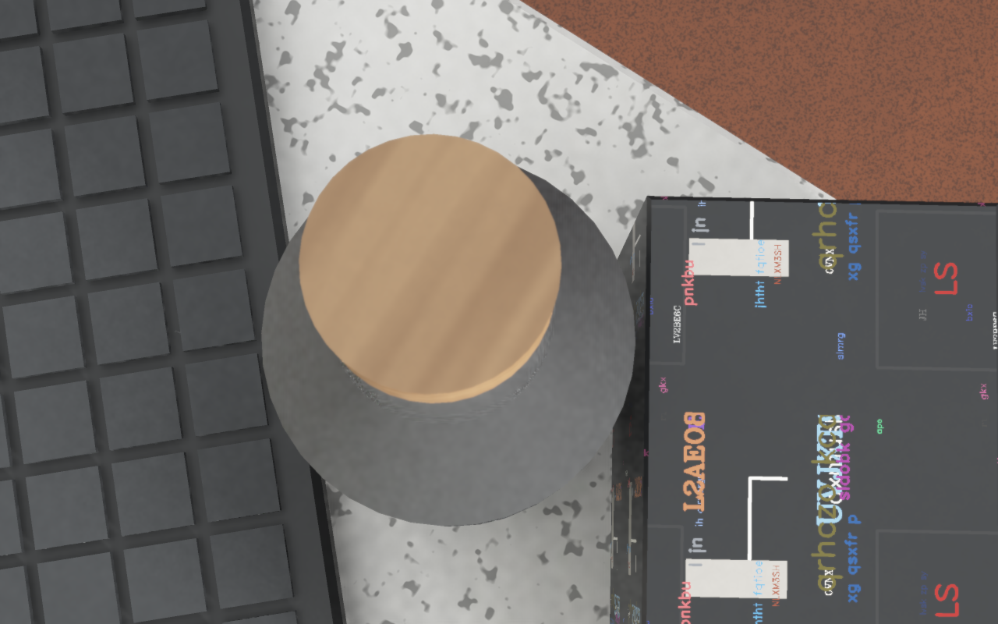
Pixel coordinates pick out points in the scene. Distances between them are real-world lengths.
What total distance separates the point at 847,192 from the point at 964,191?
0.229 feet

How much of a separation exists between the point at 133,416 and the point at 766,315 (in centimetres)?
15.3

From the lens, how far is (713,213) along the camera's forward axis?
0.364 metres

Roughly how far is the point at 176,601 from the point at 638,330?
0.416 feet

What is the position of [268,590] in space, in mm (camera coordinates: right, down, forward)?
(-50, 61, 438)

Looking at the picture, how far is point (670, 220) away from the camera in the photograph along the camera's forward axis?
1.193 ft

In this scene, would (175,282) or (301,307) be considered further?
(175,282)

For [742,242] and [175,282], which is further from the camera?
[175,282]

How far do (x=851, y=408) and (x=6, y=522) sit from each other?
7.49 inches

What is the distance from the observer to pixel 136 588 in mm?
438

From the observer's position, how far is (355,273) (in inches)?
9.04

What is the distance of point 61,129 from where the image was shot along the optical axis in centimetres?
45.1

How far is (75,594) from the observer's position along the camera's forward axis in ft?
1.436

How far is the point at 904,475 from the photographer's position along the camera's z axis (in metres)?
0.359

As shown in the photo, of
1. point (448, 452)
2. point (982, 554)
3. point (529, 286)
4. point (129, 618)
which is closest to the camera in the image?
point (529, 286)

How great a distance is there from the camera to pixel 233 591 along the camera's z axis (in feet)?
1.436

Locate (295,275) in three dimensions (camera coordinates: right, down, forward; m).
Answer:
(-0.031, -0.006, 0.308)
